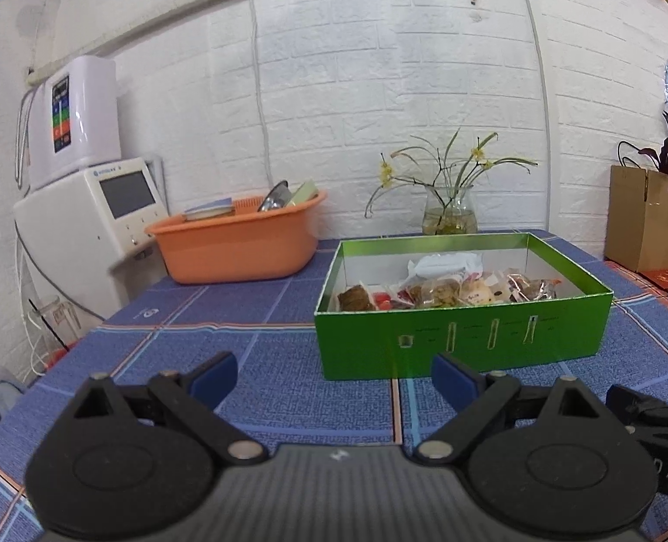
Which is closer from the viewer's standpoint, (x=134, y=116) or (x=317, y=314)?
(x=317, y=314)

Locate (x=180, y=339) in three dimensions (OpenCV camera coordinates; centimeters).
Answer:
(-19.2, 8.5, 36.8)

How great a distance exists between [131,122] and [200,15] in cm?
33.4

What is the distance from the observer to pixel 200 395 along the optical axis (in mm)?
100

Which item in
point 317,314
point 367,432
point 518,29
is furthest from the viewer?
point 518,29

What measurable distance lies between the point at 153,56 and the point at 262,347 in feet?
2.634

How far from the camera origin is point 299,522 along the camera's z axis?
40 mm

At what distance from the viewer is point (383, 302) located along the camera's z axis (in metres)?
0.346

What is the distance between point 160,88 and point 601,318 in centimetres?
95.4

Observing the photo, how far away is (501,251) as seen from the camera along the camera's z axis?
0.412 meters

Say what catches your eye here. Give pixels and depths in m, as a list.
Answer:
- orange basin (236, 248): 0.492 m
- white appliance (92, 214): 0.523 m
- green box (461, 334): 0.242 m

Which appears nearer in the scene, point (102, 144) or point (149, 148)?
point (102, 144)

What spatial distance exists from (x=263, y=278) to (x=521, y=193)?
1.947 ft

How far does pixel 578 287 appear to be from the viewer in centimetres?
27.4

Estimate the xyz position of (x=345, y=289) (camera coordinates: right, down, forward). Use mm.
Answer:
(16, 25, 444)

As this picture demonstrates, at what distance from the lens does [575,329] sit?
22.8 centimetres

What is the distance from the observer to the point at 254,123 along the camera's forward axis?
66.2 cm

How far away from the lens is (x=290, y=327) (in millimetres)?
374
